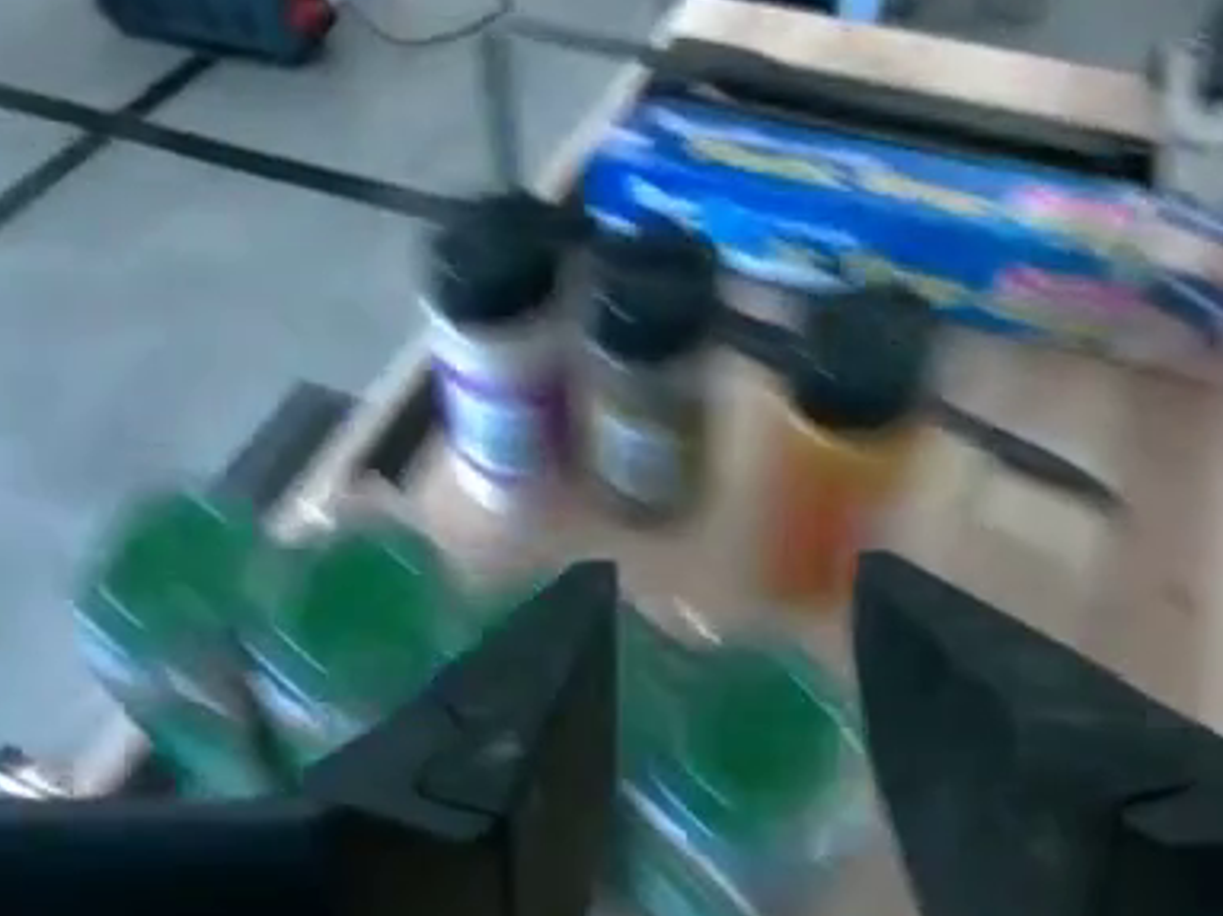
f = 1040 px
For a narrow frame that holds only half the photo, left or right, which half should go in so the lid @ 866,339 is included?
right
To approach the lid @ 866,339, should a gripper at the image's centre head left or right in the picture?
right
